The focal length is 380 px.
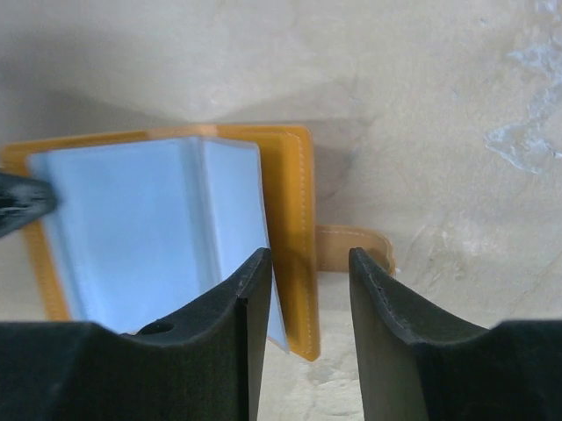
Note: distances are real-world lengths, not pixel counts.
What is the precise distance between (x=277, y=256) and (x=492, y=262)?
0.378ft

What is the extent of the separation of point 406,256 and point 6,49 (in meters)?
0.23

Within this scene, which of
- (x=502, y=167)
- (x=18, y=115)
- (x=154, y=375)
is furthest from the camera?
(x=18, y=115)

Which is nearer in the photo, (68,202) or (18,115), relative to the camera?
(68,202)

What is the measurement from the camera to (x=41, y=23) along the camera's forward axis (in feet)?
0.64

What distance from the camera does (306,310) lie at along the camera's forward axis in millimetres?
162

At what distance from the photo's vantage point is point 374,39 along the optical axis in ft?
0.56

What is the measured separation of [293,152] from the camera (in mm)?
146

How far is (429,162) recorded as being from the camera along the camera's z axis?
0.18 metres

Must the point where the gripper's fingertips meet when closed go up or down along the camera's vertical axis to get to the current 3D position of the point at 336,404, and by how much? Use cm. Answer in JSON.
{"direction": "down", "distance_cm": 10.3}

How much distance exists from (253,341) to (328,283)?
0.12 meters

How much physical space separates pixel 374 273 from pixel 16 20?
0.21 metres

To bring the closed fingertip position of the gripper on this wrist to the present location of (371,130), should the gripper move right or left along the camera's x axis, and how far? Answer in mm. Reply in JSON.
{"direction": "right", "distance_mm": 33}

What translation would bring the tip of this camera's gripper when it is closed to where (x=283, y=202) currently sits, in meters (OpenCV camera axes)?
(-0.010, -0.021, 0.005)

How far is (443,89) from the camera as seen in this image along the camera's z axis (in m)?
0.17

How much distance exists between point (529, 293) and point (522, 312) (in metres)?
0.01

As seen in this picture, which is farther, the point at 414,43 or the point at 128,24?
the point at 128,24

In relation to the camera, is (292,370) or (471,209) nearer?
(471,209)

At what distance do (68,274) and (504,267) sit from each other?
8.40 inches

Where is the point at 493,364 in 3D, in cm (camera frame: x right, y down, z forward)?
(2.0, 1.5, 3.5)

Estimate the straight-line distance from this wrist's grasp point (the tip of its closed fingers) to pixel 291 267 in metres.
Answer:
0.01

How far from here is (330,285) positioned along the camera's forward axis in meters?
0.21

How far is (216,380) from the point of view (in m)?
0.06

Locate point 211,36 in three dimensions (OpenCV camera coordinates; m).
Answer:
(-0.032, -0.081, 0.182)

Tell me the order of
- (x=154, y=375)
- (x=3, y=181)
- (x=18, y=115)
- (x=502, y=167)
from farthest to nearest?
(x=18, y=115)
(x=502, y=167)
(x=3, y=181)
(x=154, y=375)

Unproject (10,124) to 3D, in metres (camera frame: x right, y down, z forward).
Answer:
(-0.143, -0.046, 0.213)

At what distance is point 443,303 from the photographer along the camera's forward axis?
7.90 inches
